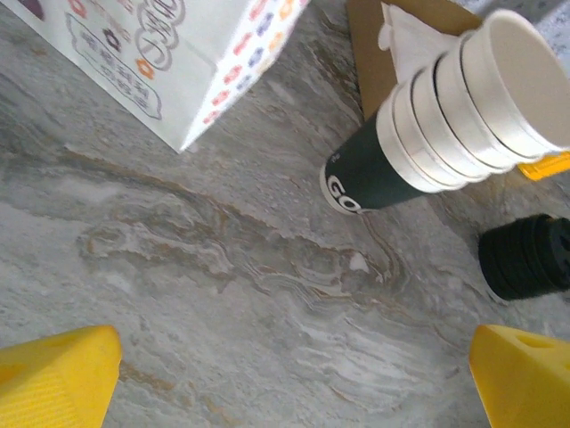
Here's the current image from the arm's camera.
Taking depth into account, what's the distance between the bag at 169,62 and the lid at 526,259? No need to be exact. 39 cm
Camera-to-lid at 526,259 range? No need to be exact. 37 cm
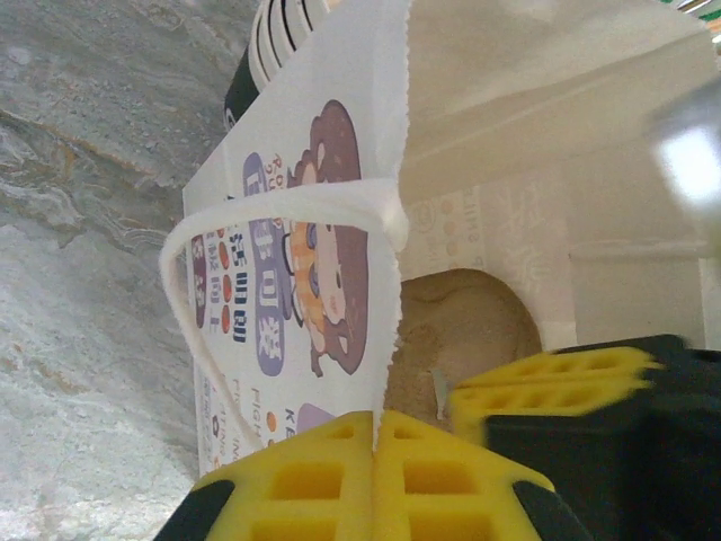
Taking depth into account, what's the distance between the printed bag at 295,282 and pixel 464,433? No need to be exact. 6 cm
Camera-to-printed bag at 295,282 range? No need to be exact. 13 cm
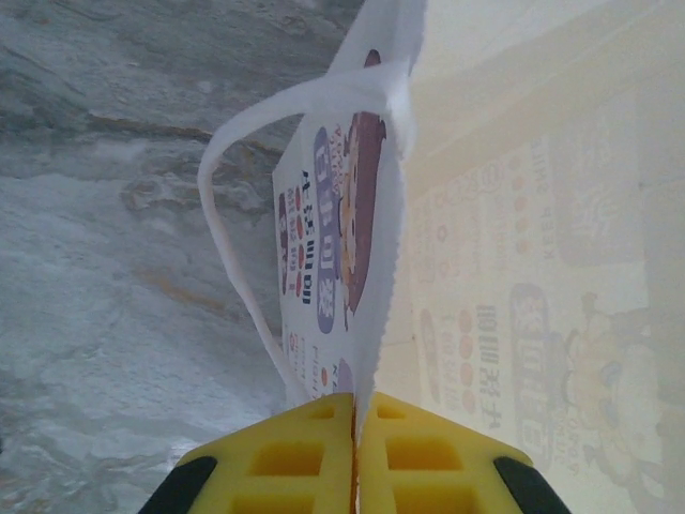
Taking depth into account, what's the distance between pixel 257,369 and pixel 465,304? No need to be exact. 17 cm
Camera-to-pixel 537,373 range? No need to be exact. 21 cm
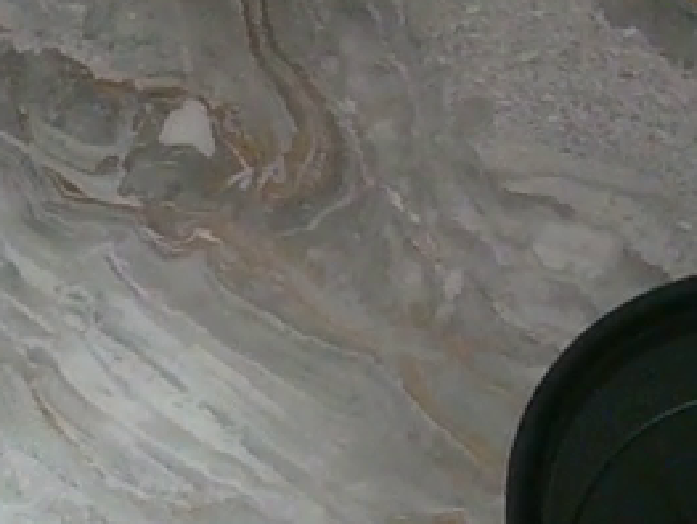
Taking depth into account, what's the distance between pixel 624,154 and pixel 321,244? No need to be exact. 10 cm
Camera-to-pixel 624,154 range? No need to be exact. 30 cm
